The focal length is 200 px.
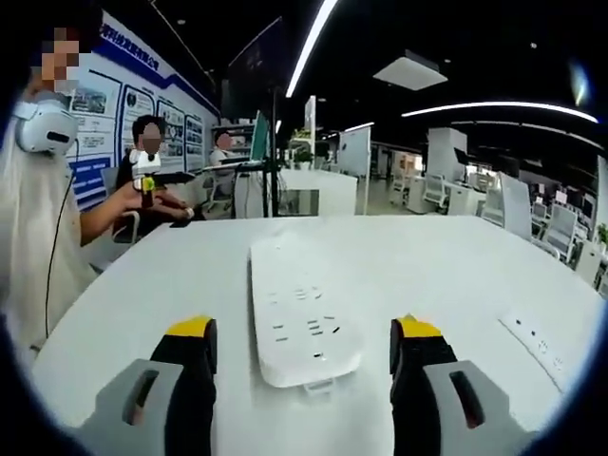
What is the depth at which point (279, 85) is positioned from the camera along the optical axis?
714 mm

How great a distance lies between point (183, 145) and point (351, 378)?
368.7 cm

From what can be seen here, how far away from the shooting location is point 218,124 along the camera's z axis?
4705mm

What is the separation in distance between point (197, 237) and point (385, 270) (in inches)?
14.26

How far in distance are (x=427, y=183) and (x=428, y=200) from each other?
0.327 meters

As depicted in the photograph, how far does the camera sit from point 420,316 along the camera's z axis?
0.594 feet

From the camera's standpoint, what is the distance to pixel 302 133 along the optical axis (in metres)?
3.110

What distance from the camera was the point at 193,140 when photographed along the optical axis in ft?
10.271

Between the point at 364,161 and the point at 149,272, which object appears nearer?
the point at 149,272

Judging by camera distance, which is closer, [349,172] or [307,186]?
[307,186]

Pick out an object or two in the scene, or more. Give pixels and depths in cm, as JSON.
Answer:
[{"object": "table", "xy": [427, 265], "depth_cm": 28.7}, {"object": "white strip", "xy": [302, 318], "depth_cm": 13.9}]

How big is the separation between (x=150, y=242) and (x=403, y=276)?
0.484 m

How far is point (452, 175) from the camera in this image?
467.3 centimetres

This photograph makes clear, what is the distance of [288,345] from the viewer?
0.113m

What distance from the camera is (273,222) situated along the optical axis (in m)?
0.477

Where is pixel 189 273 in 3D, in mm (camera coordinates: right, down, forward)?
(-165, 62, 253)

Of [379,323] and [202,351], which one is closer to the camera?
[202,351]

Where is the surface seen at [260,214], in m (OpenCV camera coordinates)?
(-0.405, -0.157, 1.875)
